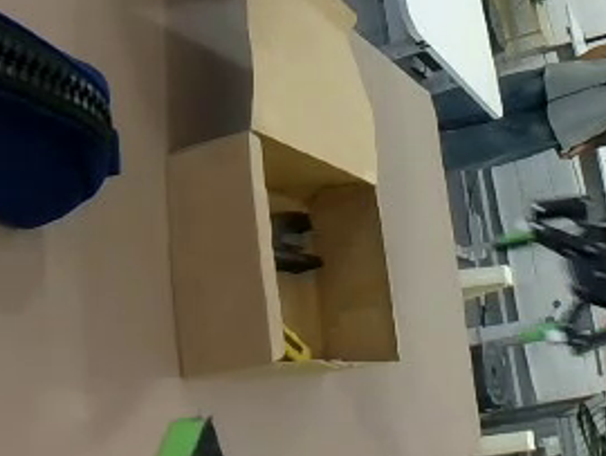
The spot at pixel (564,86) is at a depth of 3230 mm.
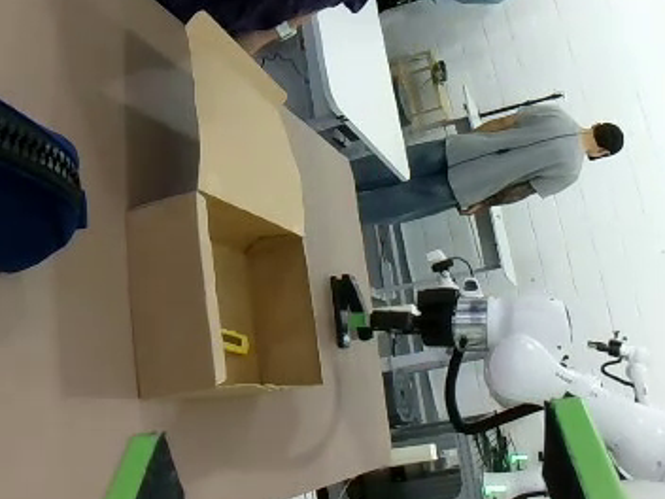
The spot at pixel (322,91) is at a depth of 1363 mm.
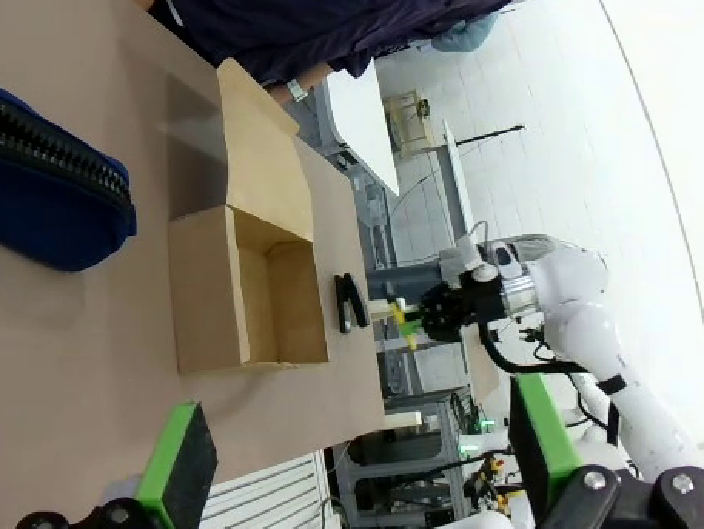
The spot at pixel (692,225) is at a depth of 3740 mm.
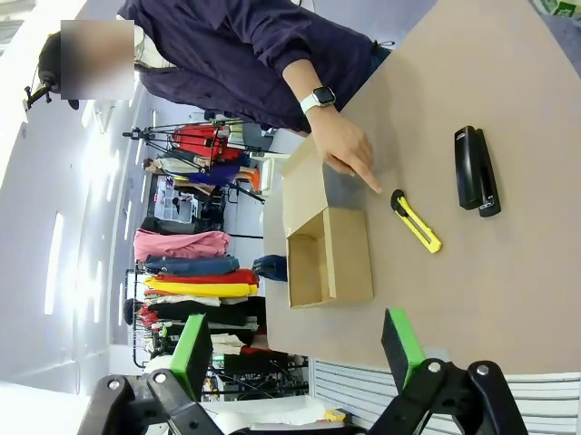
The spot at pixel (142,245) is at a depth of 2178 mm.
